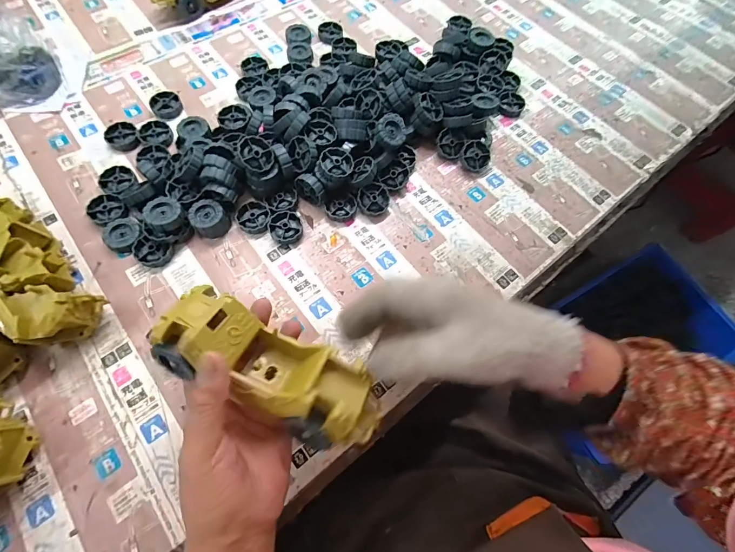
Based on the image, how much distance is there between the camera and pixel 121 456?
310 millimetres

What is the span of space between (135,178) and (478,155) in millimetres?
430

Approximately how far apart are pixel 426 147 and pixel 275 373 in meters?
0.35

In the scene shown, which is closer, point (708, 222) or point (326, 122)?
point (326, 122)

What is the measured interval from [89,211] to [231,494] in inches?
14.03

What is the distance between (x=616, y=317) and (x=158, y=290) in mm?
1120

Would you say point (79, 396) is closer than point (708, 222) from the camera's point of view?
Yes

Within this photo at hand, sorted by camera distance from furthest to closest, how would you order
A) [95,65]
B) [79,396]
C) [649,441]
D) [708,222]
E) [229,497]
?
[708,222] → [95,65] → [79,396] → [649,441] → [229,497]

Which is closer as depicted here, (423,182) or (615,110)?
(423,182)

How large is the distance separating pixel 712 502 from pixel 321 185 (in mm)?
434

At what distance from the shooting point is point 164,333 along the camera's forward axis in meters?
0.23

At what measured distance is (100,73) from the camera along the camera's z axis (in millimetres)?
481

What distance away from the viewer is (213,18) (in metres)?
0.54

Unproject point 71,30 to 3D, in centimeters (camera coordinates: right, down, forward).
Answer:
(-44.7, -37.0, 50.9)

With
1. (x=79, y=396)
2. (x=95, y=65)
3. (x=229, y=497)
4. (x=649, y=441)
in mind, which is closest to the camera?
(x=229, y=497)

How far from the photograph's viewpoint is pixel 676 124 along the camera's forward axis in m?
0.48

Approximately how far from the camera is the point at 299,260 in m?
0.39

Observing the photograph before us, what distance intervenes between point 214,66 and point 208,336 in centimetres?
45.9

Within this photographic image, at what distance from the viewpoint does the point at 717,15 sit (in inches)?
22.55

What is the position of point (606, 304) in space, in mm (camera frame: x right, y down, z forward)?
(690, 82, 973)

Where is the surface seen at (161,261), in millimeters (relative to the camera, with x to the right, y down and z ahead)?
(-226, -16, 369)

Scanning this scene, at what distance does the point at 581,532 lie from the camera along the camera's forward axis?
348mm

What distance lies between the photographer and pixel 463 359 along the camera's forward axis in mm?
229
